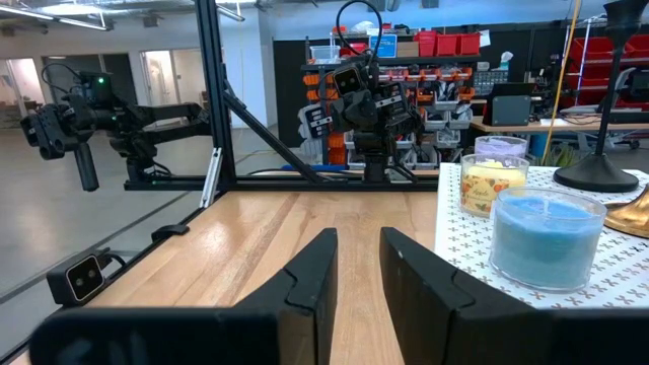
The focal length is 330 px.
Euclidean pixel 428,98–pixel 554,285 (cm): 224.6
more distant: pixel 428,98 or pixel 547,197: pixel 428,98
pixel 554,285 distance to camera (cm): 17.0
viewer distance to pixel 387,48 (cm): 223.6
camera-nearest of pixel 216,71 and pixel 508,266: pixel 508,266
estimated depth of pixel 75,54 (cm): 456.6
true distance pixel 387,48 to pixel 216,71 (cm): 179.5
